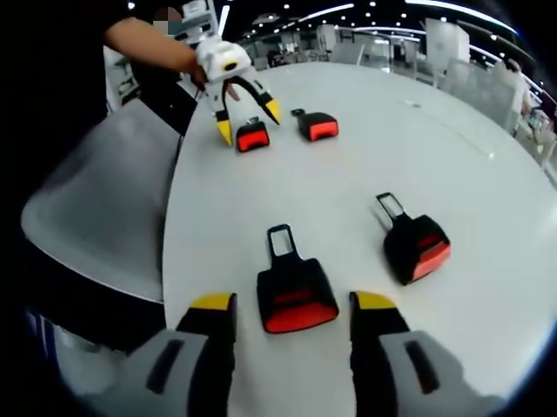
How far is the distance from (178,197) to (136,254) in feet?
0.353

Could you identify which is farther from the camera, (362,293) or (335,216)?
(335,216)

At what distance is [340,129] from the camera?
0.281 metres

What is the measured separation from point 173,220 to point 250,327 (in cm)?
16.9

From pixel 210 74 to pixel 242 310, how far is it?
12.78 inches

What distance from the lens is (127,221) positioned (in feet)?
0.571

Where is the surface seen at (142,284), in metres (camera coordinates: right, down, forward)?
(-0.147, 0.073, 0.137)

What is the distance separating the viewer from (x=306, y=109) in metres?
0.364

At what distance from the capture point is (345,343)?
10.1 cm

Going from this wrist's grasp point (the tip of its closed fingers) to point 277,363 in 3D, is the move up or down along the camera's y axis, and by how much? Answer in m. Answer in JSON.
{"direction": "down", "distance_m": 0.045}

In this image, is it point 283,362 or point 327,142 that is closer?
point 283,362

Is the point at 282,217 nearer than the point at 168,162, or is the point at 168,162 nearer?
the point at 282,217

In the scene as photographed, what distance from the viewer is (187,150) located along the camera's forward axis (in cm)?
34.0

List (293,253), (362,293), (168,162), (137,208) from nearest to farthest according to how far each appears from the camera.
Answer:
(362,293), (293,253), (137,208), (168,162)

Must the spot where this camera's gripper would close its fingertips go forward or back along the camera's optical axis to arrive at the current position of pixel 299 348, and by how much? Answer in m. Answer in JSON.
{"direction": "back", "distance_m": 0.021}

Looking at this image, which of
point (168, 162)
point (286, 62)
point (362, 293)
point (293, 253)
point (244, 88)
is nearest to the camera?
point (362, 293)

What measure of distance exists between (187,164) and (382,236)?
1.065ft

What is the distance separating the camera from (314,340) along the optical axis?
107mm

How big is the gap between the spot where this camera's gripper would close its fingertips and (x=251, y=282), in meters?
0.037

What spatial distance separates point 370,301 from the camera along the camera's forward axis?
0.087 m

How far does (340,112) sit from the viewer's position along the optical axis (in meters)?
0.334

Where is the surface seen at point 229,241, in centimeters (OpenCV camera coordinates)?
(-5.4, 2.7, 17.5)

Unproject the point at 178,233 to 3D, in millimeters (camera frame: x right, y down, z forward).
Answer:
(-126, 23, 194)

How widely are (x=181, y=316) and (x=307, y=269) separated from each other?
124 millimetres

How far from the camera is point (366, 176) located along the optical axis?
19.9 cm

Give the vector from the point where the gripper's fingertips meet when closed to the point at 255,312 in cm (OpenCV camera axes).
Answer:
(-2.7, 1.5, 0.2)

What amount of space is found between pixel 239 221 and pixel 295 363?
0.144 m
